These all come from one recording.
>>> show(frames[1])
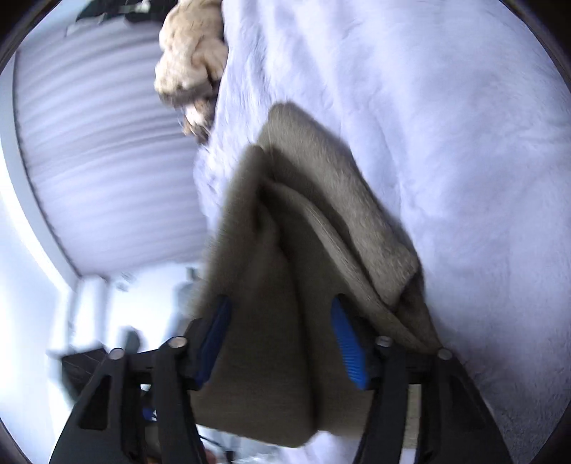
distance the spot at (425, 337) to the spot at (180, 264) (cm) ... 266
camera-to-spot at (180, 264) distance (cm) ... 241
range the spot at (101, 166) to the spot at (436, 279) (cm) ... 207
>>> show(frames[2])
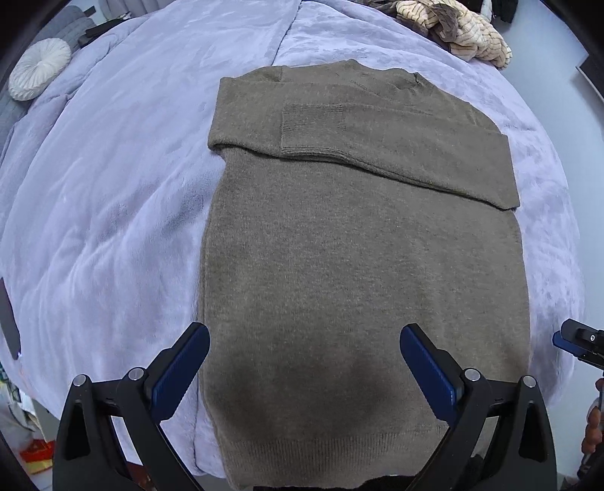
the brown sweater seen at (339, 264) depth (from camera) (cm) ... 21
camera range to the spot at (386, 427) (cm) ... 16
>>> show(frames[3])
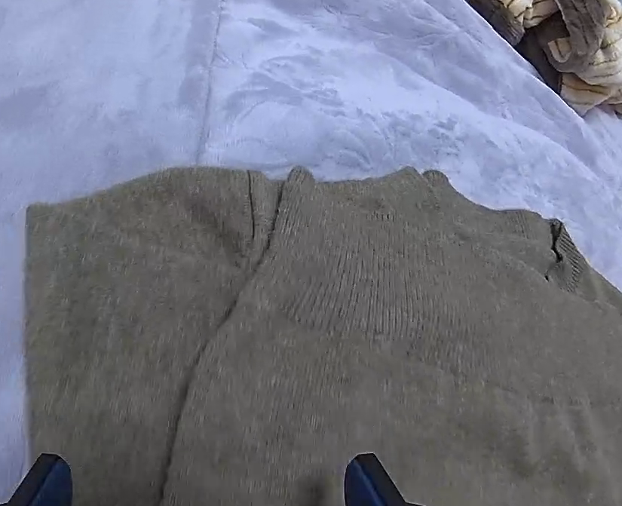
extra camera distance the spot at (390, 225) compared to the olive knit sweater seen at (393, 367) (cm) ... 4
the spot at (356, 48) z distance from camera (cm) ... 31
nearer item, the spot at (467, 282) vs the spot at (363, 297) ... spot at (363, 297)
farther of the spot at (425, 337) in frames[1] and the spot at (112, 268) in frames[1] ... spot at (112, 268) in frames[1]
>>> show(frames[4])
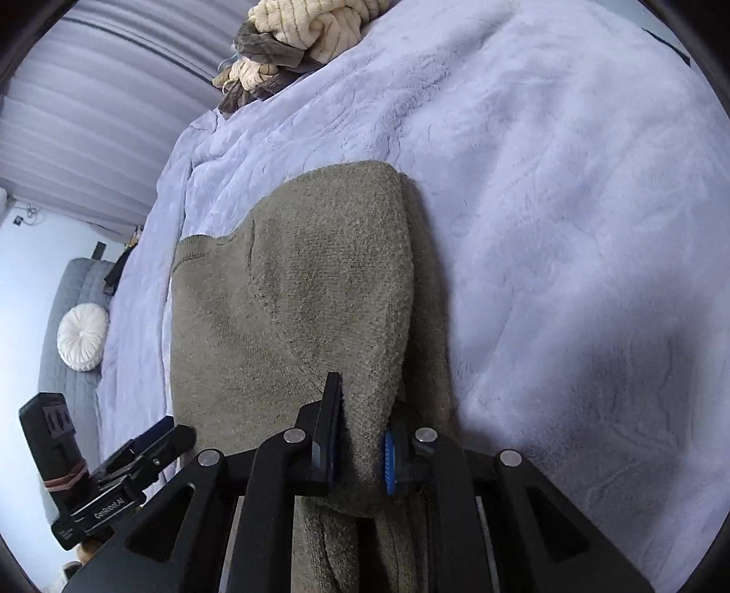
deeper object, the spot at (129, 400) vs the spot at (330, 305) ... spot at (129, 400)
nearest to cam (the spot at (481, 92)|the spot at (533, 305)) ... spot at (533, 305)
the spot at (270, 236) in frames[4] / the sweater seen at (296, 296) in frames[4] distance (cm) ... 5
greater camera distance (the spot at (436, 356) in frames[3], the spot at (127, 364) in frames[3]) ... spot at (436, 356) in frames[3]
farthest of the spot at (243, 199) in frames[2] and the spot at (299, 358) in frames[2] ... spot at (243, 199) in frames[2]
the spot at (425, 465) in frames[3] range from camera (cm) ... 17
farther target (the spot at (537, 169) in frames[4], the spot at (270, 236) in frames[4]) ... spot at (270, 236) in frames[4]
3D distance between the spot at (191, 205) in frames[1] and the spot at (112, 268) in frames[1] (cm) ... 133
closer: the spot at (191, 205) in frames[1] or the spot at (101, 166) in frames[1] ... spot at (101, 166) in frames[1]
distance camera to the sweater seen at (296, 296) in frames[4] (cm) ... 13
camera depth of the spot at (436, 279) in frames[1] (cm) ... 7
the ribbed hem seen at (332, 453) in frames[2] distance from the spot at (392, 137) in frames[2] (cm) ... 35
